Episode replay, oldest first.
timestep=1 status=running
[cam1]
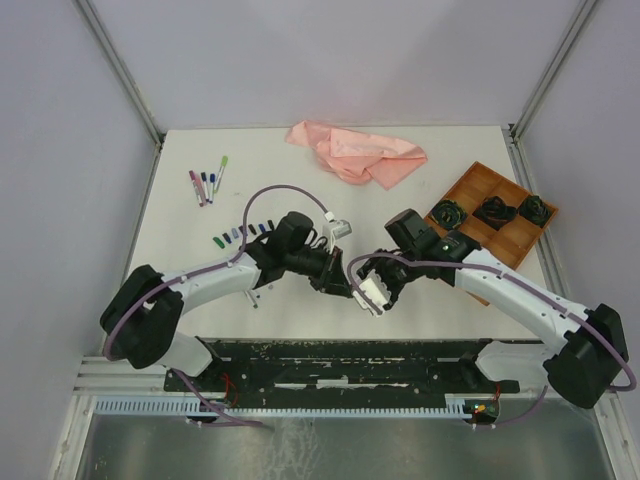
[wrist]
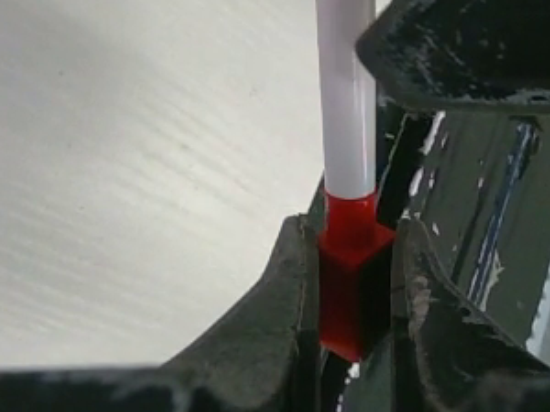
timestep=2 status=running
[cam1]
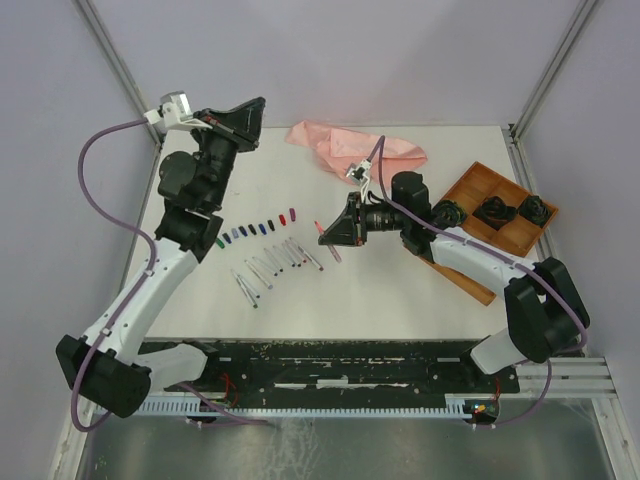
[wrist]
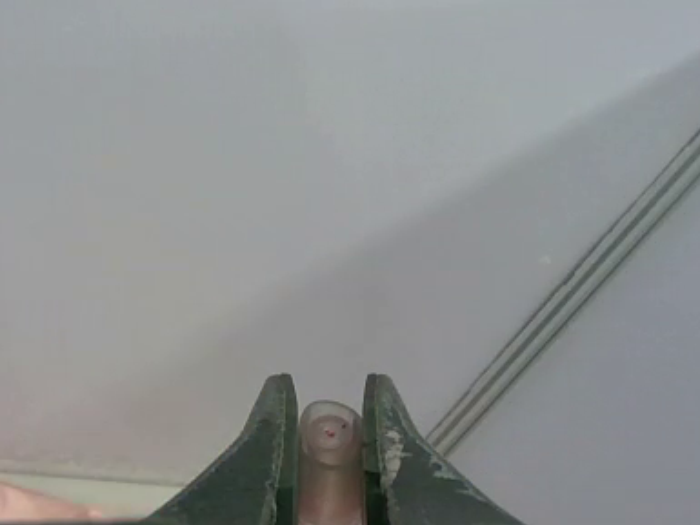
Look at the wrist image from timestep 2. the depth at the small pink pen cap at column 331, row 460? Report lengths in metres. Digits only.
0.127

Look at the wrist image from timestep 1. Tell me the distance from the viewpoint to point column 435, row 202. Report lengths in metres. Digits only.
0.321

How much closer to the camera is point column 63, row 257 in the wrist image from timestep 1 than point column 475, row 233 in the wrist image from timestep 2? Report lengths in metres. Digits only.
0.565

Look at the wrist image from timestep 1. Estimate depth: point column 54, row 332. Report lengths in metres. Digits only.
0.227

